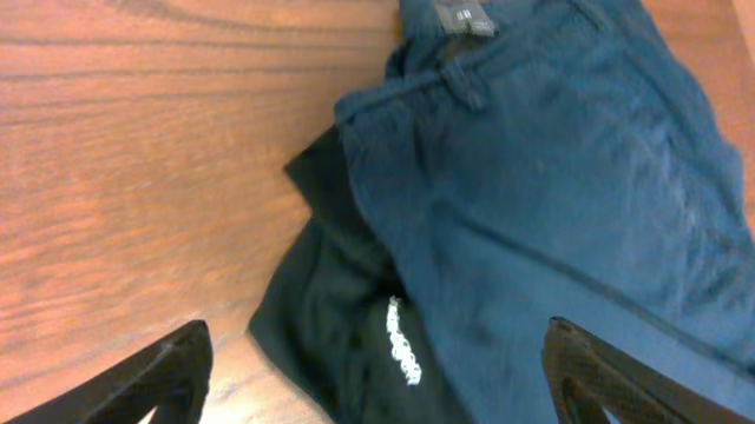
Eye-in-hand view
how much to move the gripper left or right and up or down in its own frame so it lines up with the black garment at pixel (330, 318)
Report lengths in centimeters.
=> Shift 2.5 cm to the left and 7.5 cm down.
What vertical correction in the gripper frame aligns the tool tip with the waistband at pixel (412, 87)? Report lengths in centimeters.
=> The gripper's vertical error to the waistband at pixel (412, 87), expressed in its own frame, is 4.5 cm up.
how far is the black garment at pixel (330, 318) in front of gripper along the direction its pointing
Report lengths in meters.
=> Still 0.100 m.
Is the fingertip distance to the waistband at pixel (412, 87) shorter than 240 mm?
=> Yes.
